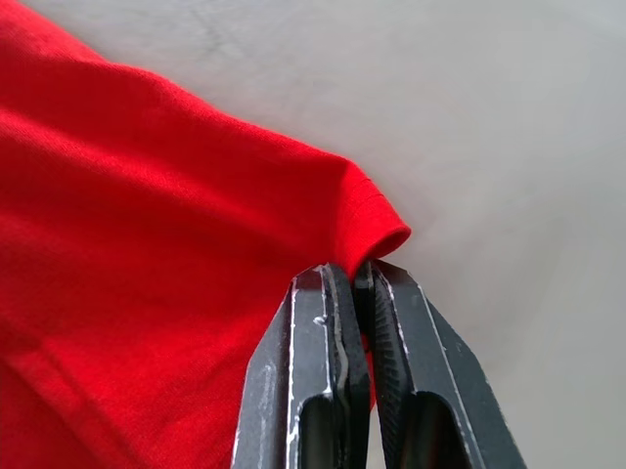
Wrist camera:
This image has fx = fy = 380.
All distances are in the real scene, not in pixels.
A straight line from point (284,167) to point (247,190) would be 1.2 cm long.
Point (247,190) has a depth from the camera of 10.9 cm.
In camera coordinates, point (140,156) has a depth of 10.9 cm.
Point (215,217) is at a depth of 10.4 cm.
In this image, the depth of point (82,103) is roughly 10.9 cm.
